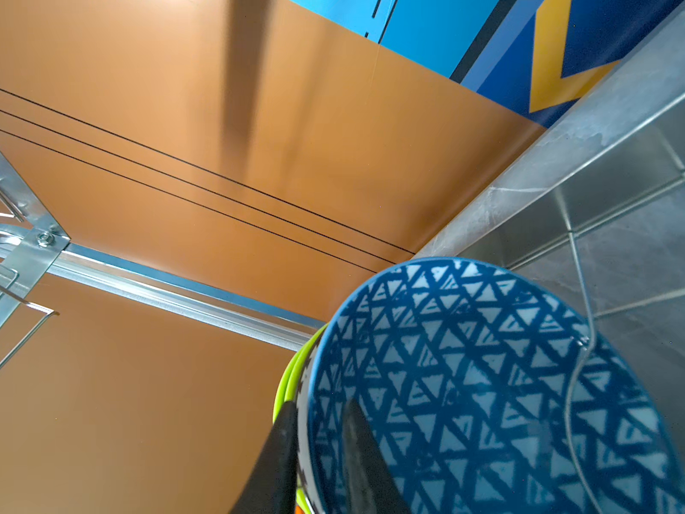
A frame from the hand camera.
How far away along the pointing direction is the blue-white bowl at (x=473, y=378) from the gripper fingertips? 3.4 cm
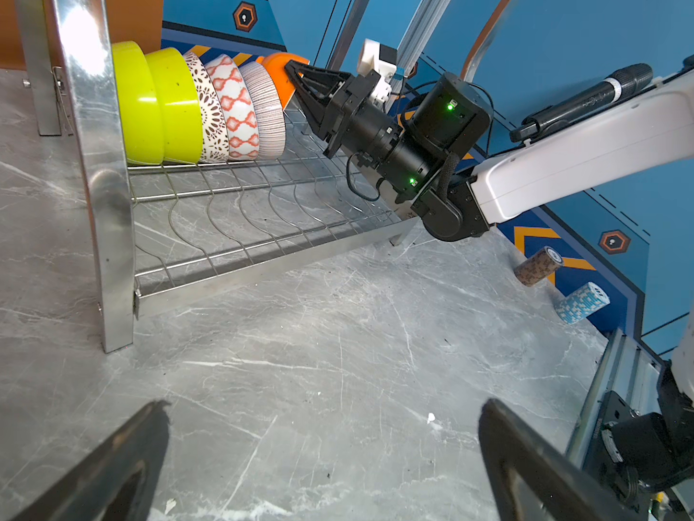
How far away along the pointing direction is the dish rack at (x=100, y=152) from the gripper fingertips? 10.0 cm
